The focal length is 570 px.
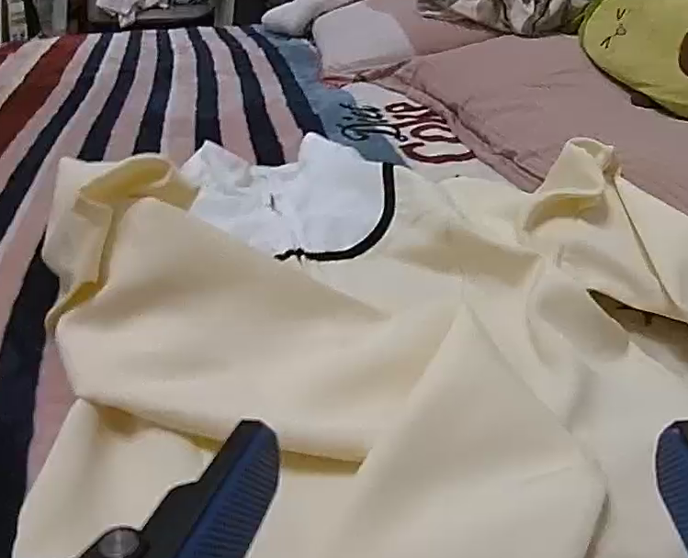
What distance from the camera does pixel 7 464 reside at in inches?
9.33

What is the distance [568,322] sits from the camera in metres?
0.33

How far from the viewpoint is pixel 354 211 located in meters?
0.45

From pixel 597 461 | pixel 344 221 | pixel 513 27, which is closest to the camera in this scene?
pixel 597 461

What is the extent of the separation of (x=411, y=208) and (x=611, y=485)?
0.856 ft

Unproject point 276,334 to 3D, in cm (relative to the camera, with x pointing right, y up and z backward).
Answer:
(-3.8, -3.1, -31.5)

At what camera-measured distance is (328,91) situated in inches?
32.48

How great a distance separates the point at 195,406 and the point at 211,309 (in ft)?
0.23

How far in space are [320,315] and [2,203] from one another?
0.36 metres

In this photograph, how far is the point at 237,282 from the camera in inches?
12.65

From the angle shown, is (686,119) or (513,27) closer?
(686,119)

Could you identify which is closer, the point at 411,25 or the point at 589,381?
the point at 589,381

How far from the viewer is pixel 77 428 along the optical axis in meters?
0.24

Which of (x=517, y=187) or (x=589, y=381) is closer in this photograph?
(x=589, y=381)

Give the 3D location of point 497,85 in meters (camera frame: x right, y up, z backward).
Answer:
(0.194, 0.256, -0.691)

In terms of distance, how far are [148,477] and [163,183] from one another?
17.1 centimetres

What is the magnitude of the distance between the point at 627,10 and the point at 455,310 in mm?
647

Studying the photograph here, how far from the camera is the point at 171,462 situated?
24.0 centimetres

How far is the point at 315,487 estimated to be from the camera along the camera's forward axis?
23.7cm

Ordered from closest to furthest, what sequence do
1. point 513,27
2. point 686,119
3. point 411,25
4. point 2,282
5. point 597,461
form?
1. point 597,461
2. point 2,282
3. point 686,119
4. point 513,27
5. point 411,25

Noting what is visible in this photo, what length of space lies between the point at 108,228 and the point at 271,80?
24.57 inches

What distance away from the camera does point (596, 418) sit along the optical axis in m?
0.28

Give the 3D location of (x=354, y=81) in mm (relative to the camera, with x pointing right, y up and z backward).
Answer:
(8, 318, -874)
